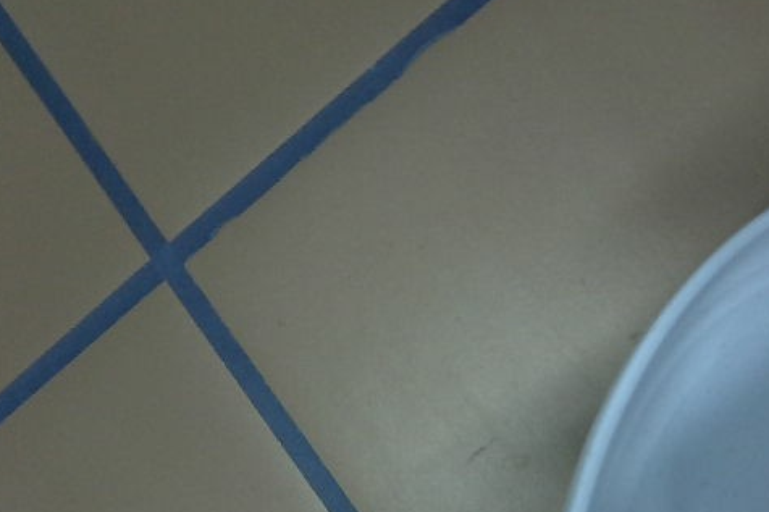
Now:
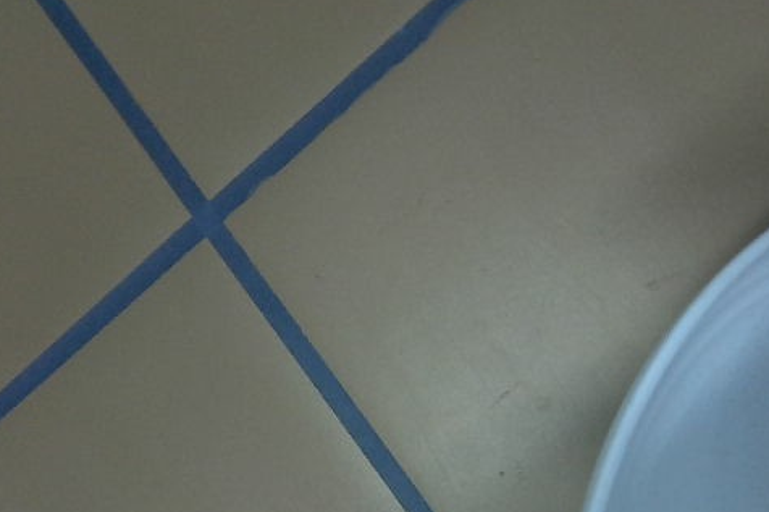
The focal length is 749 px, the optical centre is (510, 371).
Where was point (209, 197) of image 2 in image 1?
[169, 239]
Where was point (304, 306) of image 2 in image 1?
[268, 354]
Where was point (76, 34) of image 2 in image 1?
[34, 68]
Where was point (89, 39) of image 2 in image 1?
[47, 73]
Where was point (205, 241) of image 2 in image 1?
[164, 285]
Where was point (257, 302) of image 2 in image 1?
[218, 350]
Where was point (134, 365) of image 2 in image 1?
[88, 415]
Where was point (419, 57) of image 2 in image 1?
[391, 95]
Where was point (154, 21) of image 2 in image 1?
[115, 56]
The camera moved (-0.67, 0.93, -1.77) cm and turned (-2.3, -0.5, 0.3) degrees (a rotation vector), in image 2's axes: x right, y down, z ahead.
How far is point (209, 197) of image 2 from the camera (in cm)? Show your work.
In image 1: (169, 239)
Lens distortion: small
Corrected for the turn = (169, 239) rotated by (2.3, 0.5, -0.3) degrees = (173, 210)
Disparity in x = 173 − 209 = -36 px
Pixels from centre = 173 − 510 = -337 px
Depth = (focal length × move right − pixels from centre × move ahead) ÷ disparity = (749 × (-0.67) − (-337) × (-1.77)) ÷ (-36) = (-501.83 − 596.49) ÷ (-36) = -1098.32 ÷ (-36) = 30.5 cm
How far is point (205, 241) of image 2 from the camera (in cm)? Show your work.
In image 1: (164, 285)
Lens distortion: small
Corrected for the turn = (164, 285) rotated by (2.3, 0.5, -0.3) degrees = (170, 257)
Disparity in x = 170 − 205 = -35 px
Pixels from centre = 170 − 510 = -340 px
Depth = (focal length × move right − pixels from centre × move ahead) ÷ disparity = (749 × (-0.67) − (-340) × (-1.77)) ÷ (-35) = (-501.83 − 601.8) ÷ (-35) = -1103.63 ÷ (-35) = 31.5 cm
